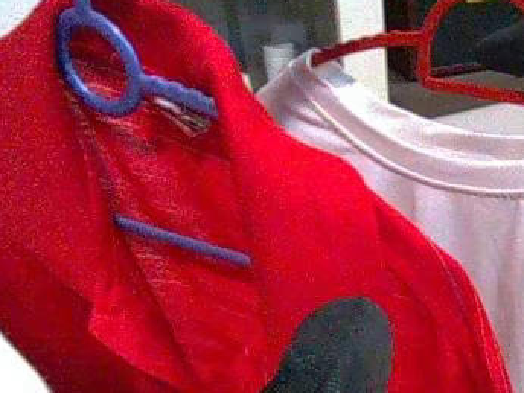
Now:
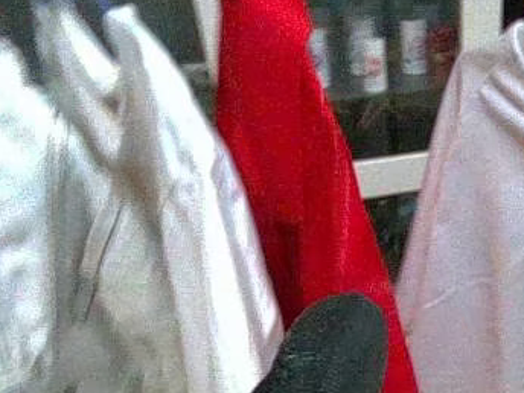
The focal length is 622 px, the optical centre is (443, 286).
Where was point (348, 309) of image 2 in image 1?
on the gripper
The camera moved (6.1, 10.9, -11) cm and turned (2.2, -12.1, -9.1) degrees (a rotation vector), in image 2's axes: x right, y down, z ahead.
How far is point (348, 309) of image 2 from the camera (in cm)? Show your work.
Match in image 1: it moves with the camera, so can't triangulate
Estimated depth ≈ 9.2 cm
